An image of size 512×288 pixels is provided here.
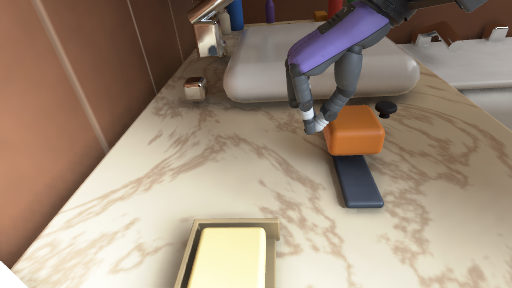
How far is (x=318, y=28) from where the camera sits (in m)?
0.302

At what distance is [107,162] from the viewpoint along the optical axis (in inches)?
19.45

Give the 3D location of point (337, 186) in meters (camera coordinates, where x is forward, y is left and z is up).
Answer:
(0.398, -0.117, -0.061)

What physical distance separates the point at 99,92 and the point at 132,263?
401 mm

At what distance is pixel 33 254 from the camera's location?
0.343 metres

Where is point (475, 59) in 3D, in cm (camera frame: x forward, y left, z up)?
(165.2, -131.2, 50.5)

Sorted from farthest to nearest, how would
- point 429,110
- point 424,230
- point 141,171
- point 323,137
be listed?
point 429,110 → point 323,137 → point 141,171 → point 424,230

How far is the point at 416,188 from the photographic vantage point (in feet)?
1.255

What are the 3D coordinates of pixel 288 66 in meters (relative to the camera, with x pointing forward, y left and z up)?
(0.311, -0.037, 0.087)

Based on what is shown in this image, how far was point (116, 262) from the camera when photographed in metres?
0.324

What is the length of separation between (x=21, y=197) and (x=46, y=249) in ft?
0.346

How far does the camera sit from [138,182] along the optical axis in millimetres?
441

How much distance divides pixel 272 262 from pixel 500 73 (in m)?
1.794

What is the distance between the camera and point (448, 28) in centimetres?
162.1

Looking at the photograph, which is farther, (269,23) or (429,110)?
(269,23)

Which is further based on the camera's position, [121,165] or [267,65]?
[267,65]

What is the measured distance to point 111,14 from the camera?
24.77 inches

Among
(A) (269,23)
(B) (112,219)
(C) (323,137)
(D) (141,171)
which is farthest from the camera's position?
(A) (269,23)

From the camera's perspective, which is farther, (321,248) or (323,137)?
(323,137)

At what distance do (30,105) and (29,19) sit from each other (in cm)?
13.2

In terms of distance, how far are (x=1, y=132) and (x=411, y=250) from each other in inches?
21.15

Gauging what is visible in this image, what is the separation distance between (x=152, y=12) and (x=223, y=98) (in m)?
0.401

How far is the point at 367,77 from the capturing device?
568 mm
